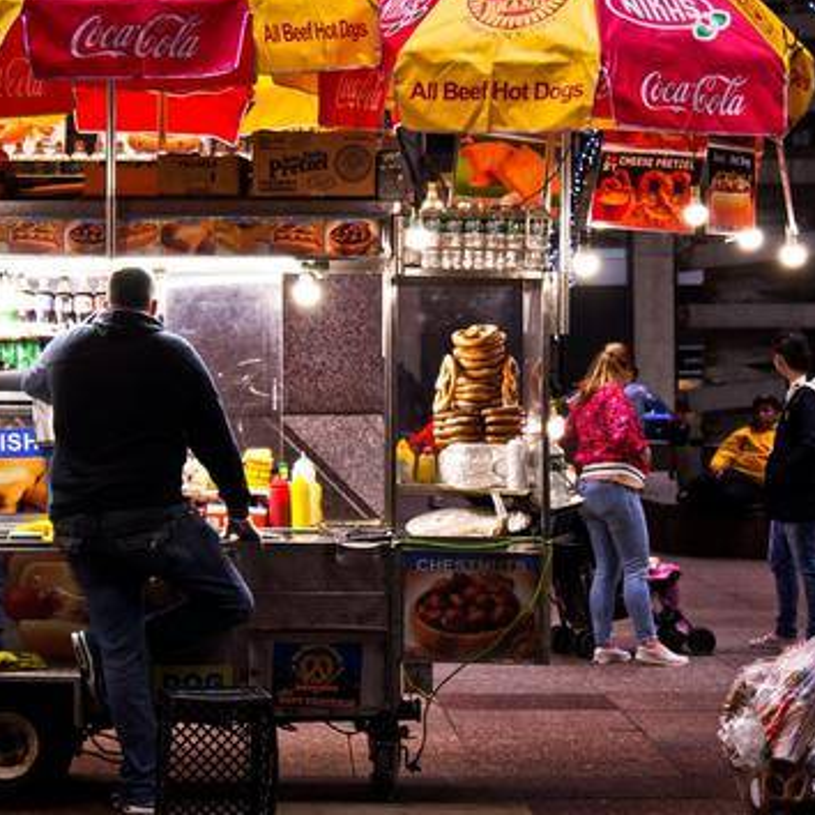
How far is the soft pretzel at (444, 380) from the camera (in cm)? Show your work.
Endpoints: (448, 353), (437, 414)
Physical span ≈ 25.8 cm
Apparent span = √((448 − 437)² + (414 − 353)²) = 62 px
Focal length ≈ 2180 px
Depth = focal length × physical span / apparent span = 2180 × 25.8 / 62 = 907.2 cm
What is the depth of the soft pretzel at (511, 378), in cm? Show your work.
Endpoints: (510, 355), (510, 407)
Physical span ≈ 21.4 cm
Apparent span = 407 − 355 = 52 px
Depth = focal length × physical span / apparent span = 2180 × 21.4 / 52 = 897.2 cm
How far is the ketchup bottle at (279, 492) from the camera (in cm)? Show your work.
Endpoints: (280, 464), (280, 528)
Physical span ≈ 26.5 cm
Apparent span = 528 − 464 = 64 px
Depth = focal length × physical span / apparent span = 2180 × 26.5 / 64 = 902.7 cm
